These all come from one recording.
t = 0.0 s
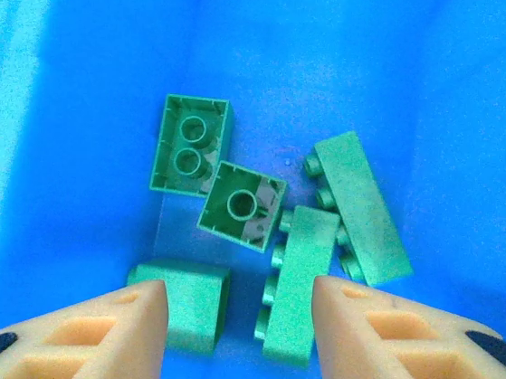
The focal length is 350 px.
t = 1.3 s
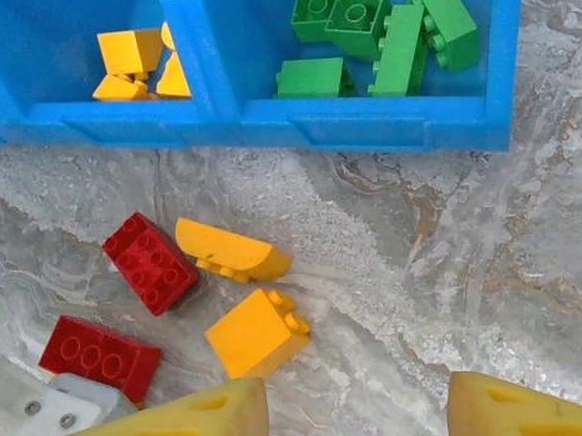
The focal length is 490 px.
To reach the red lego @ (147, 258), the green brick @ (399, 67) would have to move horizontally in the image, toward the left.
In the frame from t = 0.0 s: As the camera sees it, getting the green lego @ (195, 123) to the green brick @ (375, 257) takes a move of 0.08 meters to the right, 0.06 meters down and 0.03 meters back.
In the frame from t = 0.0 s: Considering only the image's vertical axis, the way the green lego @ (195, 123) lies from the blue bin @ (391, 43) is down.
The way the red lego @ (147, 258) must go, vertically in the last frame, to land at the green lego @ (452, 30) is up.
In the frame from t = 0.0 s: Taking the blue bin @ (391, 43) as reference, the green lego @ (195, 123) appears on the left side in the photo.
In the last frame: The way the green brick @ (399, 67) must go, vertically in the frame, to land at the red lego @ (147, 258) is down.
